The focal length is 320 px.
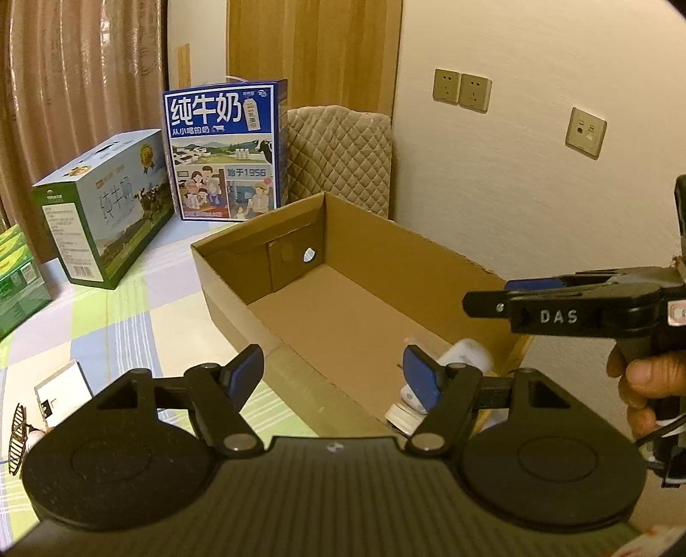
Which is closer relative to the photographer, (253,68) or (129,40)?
(253,68)

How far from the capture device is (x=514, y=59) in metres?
0.524

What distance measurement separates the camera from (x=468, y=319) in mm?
362

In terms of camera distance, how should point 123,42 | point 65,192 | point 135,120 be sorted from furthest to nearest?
1. point 135,120
2. point 123,42
3. point 65,192

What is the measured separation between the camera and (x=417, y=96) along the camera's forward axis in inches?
30.94

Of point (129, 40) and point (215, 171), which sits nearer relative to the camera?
point (215, 171)

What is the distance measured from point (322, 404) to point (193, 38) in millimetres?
961

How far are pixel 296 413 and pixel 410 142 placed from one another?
0.819 metres

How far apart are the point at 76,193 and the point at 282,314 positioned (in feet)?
1.175

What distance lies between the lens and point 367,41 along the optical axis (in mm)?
684

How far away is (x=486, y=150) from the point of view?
0.693 m

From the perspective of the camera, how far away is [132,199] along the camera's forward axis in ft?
1.590

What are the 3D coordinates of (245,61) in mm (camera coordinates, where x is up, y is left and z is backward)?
(449, 190, -553)

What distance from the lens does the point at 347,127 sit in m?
0.746

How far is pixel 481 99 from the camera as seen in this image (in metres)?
0.643

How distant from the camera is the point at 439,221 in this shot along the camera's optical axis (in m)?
0.899

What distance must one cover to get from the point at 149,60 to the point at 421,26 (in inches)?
42.88

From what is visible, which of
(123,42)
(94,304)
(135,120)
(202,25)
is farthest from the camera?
(135,120)

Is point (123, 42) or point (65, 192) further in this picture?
point (123, 42)

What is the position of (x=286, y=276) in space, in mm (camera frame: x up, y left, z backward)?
(-5, 73, -475)

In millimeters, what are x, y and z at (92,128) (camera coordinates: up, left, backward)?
(612, 1029, -965)

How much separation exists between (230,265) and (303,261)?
0.431 ft

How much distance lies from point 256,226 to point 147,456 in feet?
1.182
